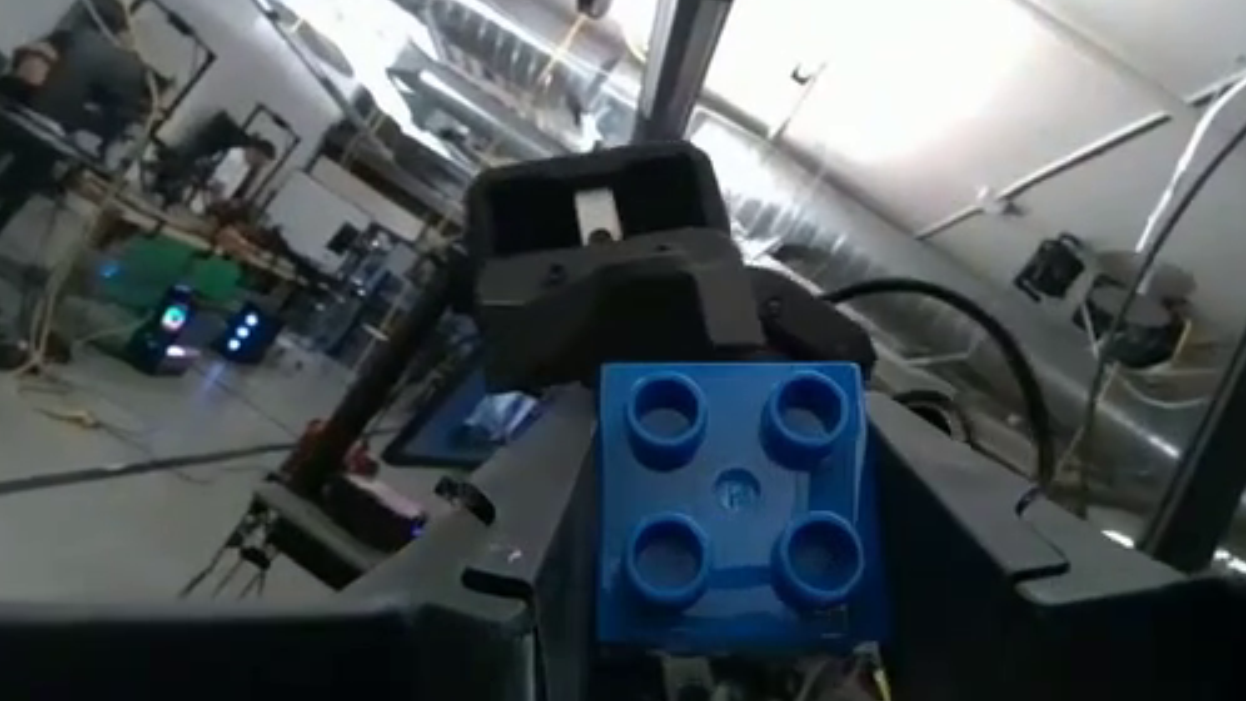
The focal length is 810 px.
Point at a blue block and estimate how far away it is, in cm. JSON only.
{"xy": [739, 554], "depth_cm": 8.9}
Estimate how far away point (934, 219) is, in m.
3.951
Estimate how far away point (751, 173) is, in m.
4.086
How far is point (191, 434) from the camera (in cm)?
406.6
